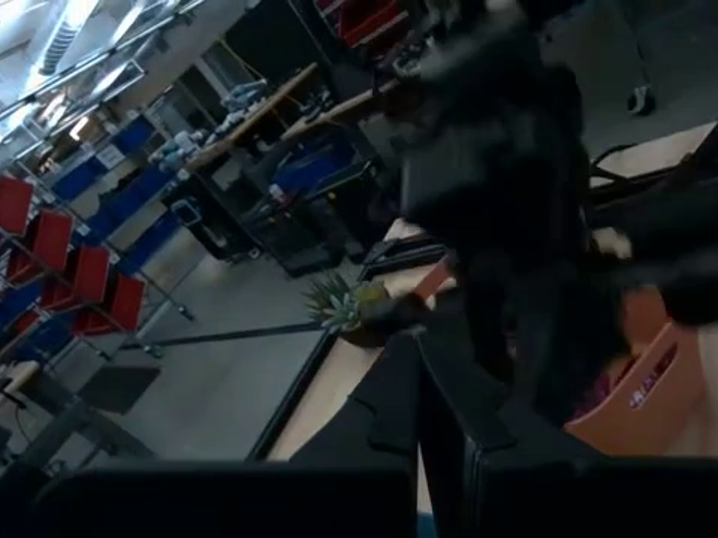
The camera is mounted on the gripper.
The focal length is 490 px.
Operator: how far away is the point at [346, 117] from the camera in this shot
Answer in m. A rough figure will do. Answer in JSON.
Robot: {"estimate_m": 3.1}
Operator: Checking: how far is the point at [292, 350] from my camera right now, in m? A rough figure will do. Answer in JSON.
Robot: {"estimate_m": 2.7}
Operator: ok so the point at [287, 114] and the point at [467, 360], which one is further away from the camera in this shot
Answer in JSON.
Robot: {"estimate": "point at [287, 114]"}
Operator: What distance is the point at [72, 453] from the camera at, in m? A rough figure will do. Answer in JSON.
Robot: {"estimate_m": 2.9}
